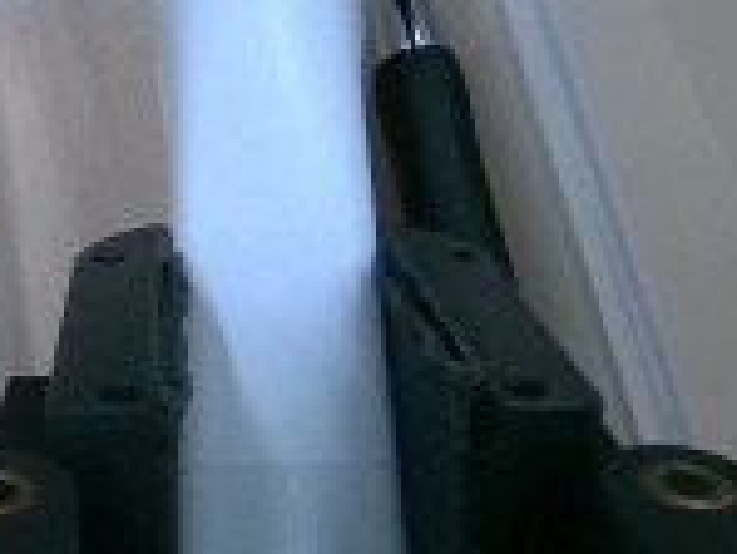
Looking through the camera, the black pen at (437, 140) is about 0.137 metres away.
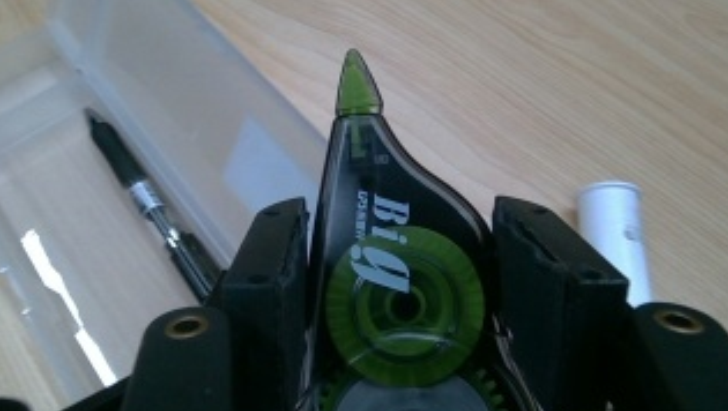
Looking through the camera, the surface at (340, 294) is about 0.086 metres away.
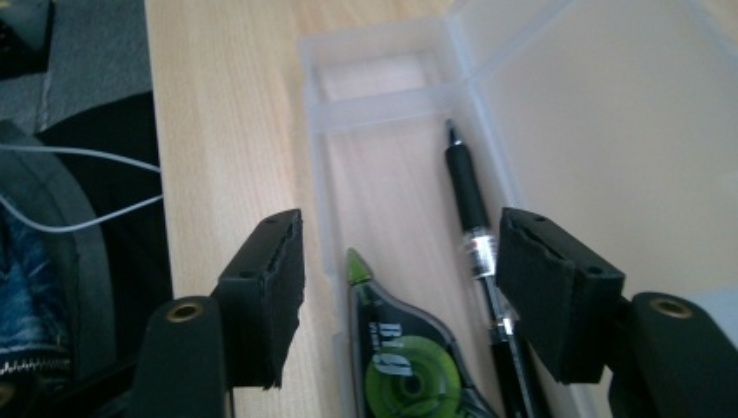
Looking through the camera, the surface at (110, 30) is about 1.138 metres away.
